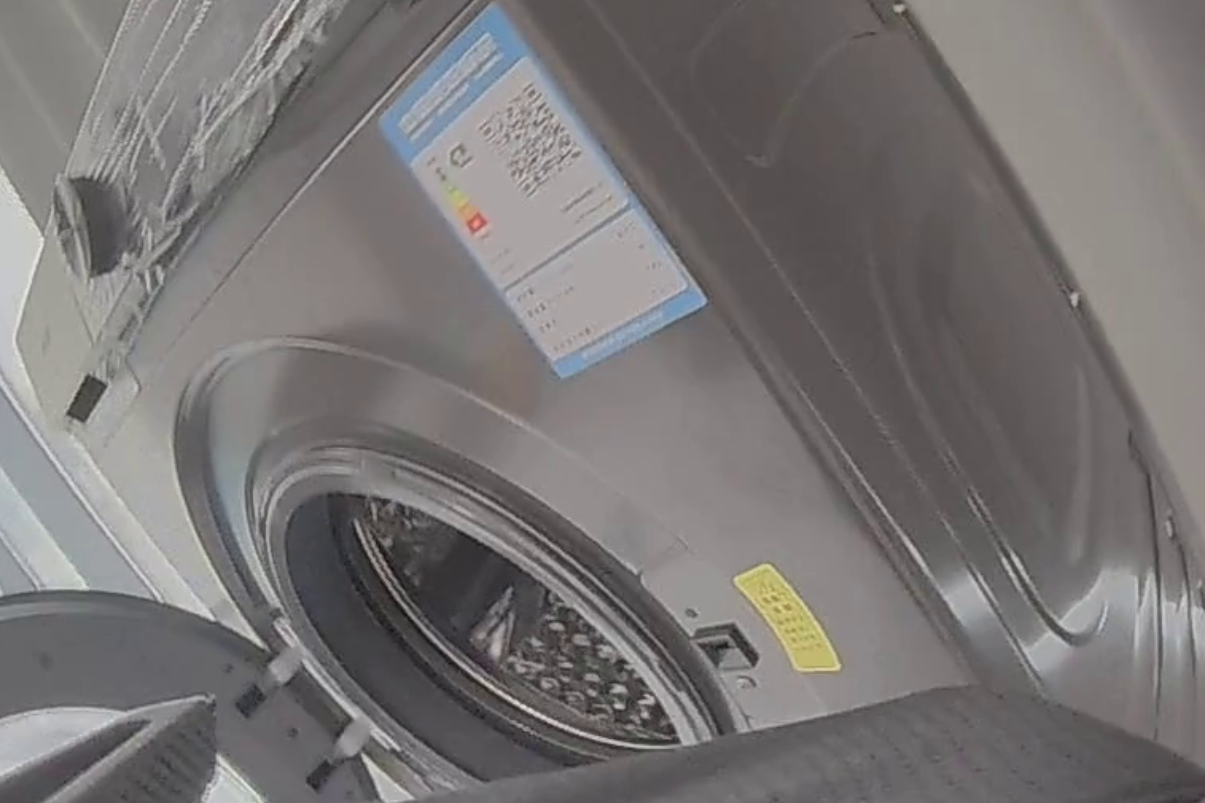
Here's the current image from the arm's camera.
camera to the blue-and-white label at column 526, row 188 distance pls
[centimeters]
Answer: ~25.8 centimeters
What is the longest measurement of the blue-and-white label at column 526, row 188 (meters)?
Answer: ~0.110 meters
